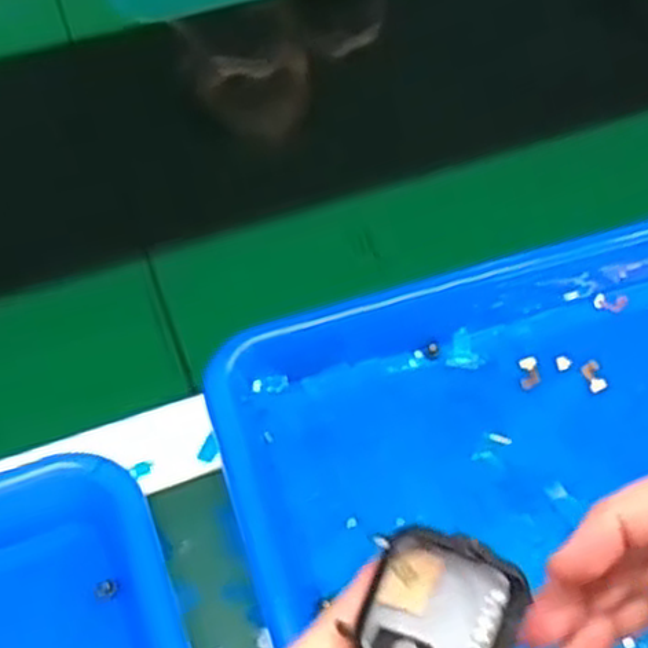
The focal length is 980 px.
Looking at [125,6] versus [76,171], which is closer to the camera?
[125,6]

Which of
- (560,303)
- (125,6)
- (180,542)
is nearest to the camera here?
(180,542)

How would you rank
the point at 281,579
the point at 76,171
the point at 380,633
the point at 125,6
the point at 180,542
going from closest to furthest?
the point at 380,633, the point at 281,579, the point at 180,542, the point at 125,6, the point at 76,171

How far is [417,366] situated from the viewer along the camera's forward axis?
1.464 ft

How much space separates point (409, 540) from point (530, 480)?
0.17 meters

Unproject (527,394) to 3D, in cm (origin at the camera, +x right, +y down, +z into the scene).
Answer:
(9.2, 3.2, 43.5)

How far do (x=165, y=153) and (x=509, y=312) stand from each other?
3.673 feet

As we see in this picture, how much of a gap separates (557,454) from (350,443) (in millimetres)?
89

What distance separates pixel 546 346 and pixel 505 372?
25 mm

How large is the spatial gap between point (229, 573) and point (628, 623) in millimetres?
173

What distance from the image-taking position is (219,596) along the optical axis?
394 mm

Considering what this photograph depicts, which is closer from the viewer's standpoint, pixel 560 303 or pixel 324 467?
pixel 324 467

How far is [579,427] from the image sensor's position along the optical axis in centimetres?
42.1

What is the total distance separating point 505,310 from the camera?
0.47m

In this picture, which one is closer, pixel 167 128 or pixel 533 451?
pixel 533 451

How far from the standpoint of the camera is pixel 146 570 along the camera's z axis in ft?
1.23

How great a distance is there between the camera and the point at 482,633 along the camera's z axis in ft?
0.84

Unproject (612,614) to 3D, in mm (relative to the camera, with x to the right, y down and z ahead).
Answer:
(86, 87, 283)

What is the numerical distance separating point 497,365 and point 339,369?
0.07 m

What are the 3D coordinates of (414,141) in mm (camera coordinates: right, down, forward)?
(178, -354, 1896)

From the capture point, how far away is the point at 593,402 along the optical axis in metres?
0.43

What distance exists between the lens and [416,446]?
16.48 inches

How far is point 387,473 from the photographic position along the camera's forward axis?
41.0 centimetres
